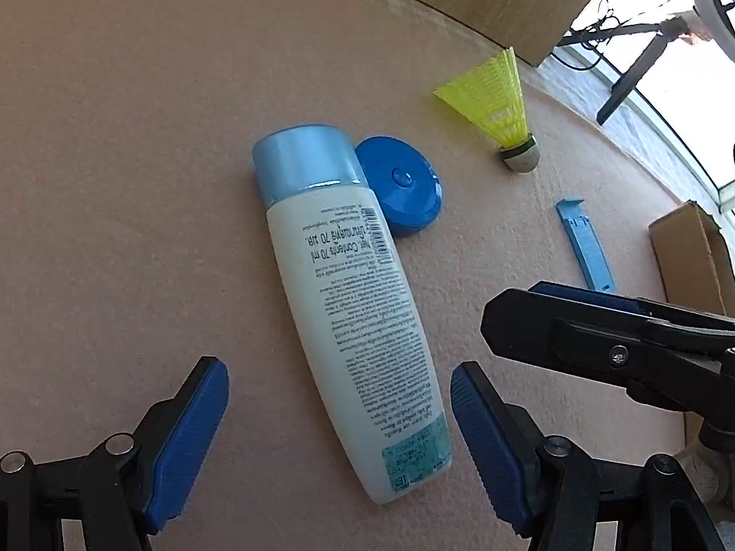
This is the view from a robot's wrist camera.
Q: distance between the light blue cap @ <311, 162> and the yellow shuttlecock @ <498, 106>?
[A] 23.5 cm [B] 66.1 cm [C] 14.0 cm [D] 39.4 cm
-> C
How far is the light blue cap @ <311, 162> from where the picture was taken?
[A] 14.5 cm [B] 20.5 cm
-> A
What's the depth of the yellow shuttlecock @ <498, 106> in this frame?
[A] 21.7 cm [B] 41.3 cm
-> A
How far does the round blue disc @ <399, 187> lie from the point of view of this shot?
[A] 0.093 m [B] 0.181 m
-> B
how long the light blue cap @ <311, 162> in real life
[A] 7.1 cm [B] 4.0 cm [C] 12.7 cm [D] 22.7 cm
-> B
